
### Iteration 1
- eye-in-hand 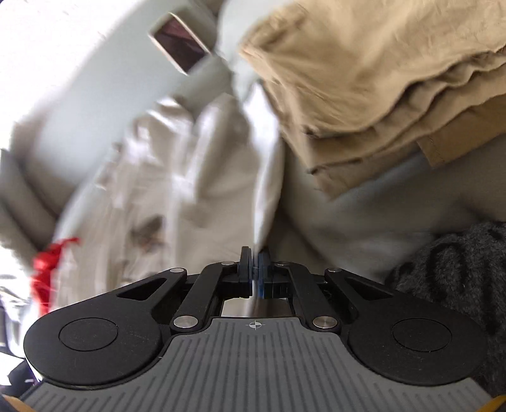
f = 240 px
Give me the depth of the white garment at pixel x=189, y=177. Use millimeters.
244

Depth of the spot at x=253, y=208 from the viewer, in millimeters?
206

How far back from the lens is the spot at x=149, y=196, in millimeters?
306


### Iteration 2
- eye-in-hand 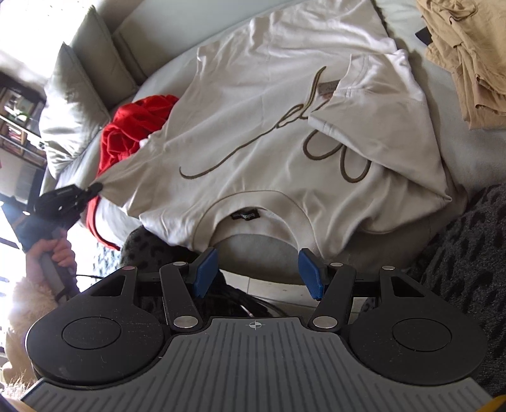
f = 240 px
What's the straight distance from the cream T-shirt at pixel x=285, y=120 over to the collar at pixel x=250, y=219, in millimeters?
122

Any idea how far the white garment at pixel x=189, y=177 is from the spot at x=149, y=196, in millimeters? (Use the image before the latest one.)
101

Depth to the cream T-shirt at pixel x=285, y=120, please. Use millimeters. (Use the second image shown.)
265

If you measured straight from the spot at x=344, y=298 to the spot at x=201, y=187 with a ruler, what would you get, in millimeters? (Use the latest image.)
243

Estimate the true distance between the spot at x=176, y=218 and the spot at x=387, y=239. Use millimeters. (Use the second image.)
237

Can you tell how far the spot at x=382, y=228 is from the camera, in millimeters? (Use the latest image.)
172

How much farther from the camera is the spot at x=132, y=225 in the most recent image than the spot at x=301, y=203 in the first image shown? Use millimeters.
248

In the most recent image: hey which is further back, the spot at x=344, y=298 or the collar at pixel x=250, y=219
collar at pixel x=250, y=219

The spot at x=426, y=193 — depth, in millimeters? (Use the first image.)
97

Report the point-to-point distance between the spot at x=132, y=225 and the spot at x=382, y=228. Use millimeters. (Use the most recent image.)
418

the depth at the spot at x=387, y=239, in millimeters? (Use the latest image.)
183

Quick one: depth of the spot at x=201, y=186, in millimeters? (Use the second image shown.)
285

